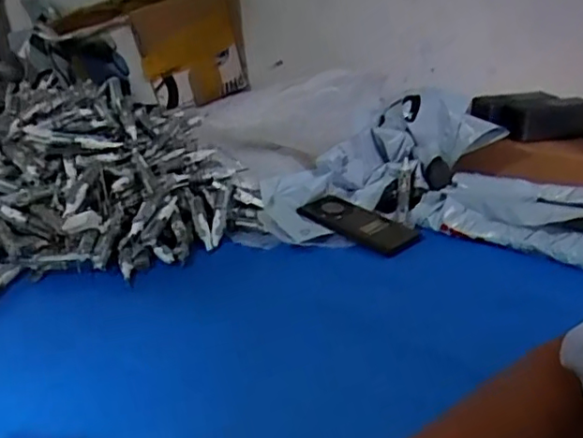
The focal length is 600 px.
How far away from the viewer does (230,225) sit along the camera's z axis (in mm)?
823

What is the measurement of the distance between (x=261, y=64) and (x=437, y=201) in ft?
2.32

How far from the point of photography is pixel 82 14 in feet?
4.70

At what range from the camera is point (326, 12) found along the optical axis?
1297 mm

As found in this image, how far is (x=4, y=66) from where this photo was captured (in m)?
1.74

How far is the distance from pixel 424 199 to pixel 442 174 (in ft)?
0.27

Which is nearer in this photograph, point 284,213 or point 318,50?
point 284,213

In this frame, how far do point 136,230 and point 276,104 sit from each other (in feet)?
1.40

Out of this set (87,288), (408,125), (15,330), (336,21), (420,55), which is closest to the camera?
(15,330)

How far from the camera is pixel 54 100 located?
987 mm

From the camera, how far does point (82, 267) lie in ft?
2.43

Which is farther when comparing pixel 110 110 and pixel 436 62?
pixel 436 62

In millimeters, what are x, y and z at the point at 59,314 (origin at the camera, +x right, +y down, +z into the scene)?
(-263, 109, 684)

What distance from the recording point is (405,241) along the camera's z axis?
0.77 meters

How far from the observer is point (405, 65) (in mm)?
1165

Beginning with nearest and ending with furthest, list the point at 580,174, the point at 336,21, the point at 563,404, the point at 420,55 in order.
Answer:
1. the point at 563,404
2. the point at 580,174
3. the point at 420,55
4. the point at 336,21

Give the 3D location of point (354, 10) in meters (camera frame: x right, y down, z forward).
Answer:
(0.139, -0.456, 1.337)

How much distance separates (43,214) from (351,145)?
44.0 centimetres

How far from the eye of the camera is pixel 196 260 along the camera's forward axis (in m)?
0.76

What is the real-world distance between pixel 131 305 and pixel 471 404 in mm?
442

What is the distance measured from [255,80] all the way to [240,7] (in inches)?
6.80

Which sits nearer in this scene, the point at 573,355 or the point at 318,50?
the point at 573,355

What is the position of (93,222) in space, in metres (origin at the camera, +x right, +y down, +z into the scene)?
(-0.249, 0.004, 0.759)
